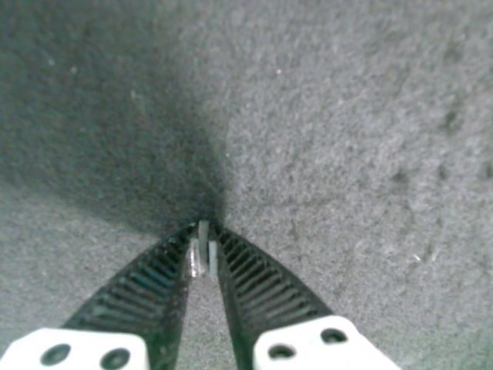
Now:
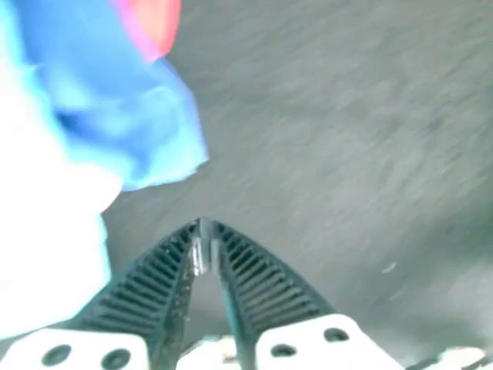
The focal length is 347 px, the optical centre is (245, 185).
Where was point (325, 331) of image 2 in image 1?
on the gripper
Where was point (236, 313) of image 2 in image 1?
on the gripper
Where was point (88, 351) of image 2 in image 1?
on the gripper
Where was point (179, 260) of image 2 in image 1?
on the gripper
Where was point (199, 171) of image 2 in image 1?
hidden
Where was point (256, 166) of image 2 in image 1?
hidden
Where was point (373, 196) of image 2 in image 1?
hidden
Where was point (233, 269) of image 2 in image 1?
on the gripper
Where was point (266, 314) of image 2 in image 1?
moved
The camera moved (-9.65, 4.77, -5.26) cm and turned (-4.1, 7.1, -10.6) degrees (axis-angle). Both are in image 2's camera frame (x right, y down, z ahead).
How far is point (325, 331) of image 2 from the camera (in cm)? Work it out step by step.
Same point in image 1: it moves with the camera, so can't triangulate
Depth: about 7.8 cm
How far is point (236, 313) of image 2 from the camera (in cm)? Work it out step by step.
Same point in image 1: it moves with the camera, so can't triangulate
Depth: about 8.8 cm
